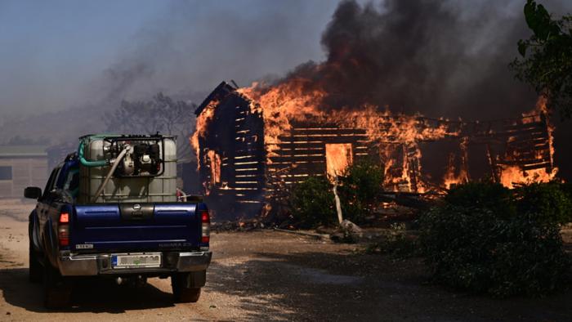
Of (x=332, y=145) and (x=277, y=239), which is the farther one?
(x=332, y=145)

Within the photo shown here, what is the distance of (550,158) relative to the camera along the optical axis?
103 ft

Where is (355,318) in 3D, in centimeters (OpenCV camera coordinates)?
(92, 210, 853)

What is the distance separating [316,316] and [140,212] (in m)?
2.78

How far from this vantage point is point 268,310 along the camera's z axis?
9.16m

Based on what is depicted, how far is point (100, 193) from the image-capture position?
384 inches

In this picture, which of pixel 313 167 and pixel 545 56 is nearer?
pixel 545 56

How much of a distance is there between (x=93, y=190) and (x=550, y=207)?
16114 millimetres

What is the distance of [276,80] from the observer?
102 feet

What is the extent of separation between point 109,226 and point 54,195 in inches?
66.6

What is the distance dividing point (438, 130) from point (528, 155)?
456 cm

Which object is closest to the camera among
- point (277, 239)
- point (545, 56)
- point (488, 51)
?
point (545, 56)

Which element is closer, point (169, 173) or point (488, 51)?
point (169, 173)

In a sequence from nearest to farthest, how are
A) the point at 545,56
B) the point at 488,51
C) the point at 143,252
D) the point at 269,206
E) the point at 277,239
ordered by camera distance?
the point at 143,252 < the point at 545,56 < the point at 277,239 < the point at 269,206 < the point at 488,51

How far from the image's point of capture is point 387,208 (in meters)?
26.3

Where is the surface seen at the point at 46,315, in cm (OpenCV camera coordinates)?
(-333, 214, 889)

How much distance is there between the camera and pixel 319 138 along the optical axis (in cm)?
3092

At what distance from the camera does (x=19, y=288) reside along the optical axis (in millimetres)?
11445

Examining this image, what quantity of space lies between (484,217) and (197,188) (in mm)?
35638

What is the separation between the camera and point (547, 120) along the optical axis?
31203mm

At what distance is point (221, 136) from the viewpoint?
35.0 m

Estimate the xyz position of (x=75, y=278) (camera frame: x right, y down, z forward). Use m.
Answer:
(-2.99, 1.67, 9.09)

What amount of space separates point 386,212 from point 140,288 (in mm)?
15030
